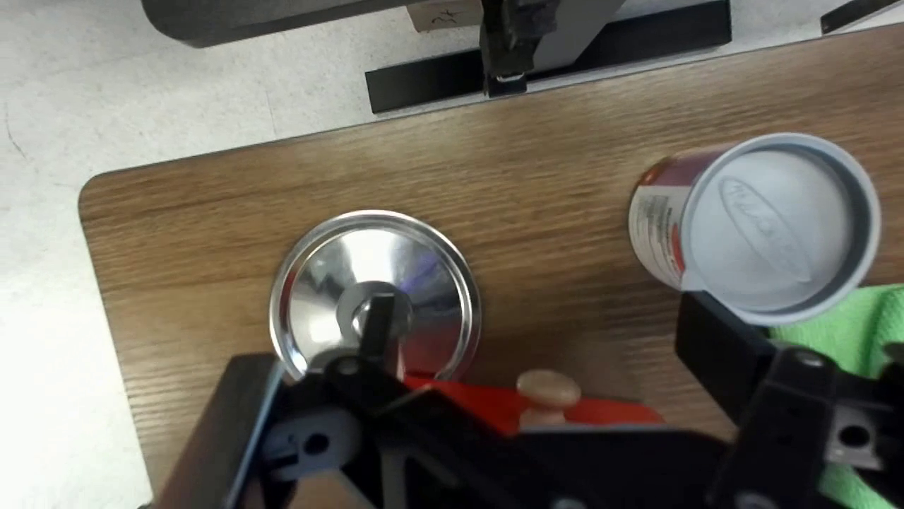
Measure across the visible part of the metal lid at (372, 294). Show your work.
True size ≈ 10.0 cm
Edges: (271, 294), (477, 294)
Size in pixels = 477 − 271 = 206 px
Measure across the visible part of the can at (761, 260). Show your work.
True size ≈ 6.2 cm
Edges: (739, 143), (774, 325)
Size in pixels = √((774 − 739)² + (325 − 143)²) = 185 px
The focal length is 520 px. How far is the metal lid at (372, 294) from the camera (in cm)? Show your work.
Depth = focal length × true size / size in pixels = 520 × 10.0 / 206 = 25.2 cm
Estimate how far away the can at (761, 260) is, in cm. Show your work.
Depth = focal length × true size / size in pixels = 520 × 6.2 / 185 = 17.4 cm
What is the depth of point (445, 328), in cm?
24.9
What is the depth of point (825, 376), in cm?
10.1
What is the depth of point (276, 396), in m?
0.101
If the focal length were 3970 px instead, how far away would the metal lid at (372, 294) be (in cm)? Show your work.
Depth = focal length × true size / size in pixels = 3970 × 10.0 / 206 = 192.7 cm
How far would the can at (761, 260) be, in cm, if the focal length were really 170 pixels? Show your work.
Depth = focal length × true size / size in pixels = 170 × 6.2 / 185 = 5.7 cm
